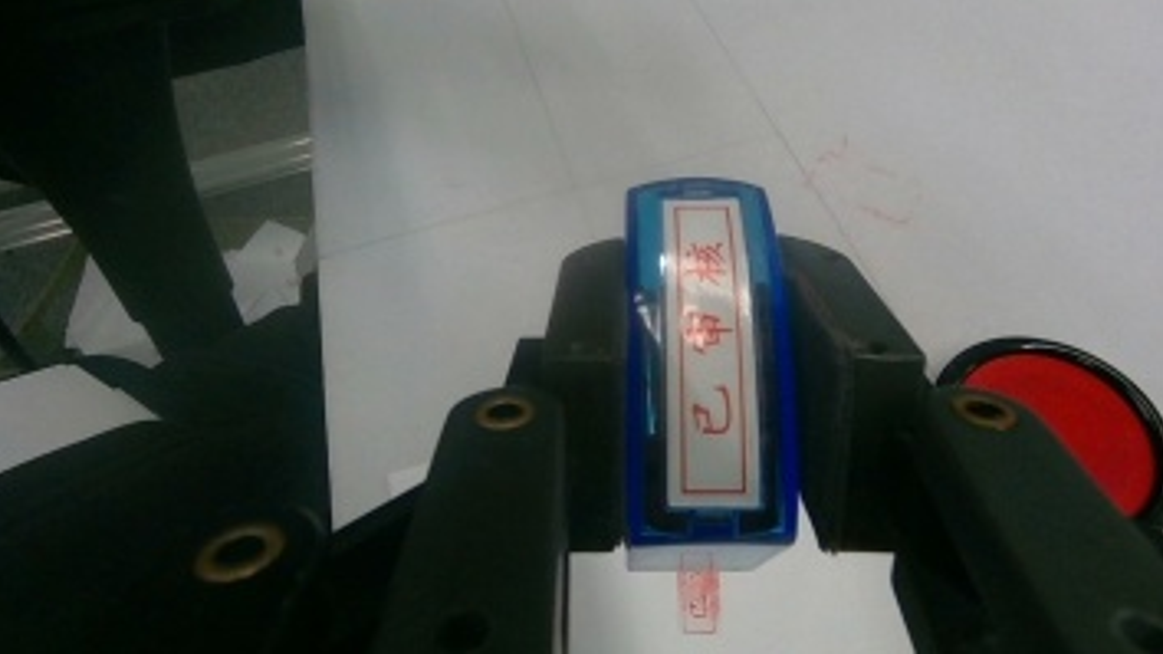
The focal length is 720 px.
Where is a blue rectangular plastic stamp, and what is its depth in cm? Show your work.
Pixel: (711, 432)
Endpoints: (712, 182), (712, 560)
Apparent size = 560 - 182 = 378 px
Actual size ~ 4.8 cm
Distance from the camera = focal length * actual size / apparent size = 720 * 4.8 / 378 = 9.1 cm
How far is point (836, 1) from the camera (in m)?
0.365
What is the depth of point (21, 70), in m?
0.311
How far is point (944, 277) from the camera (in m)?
0.263
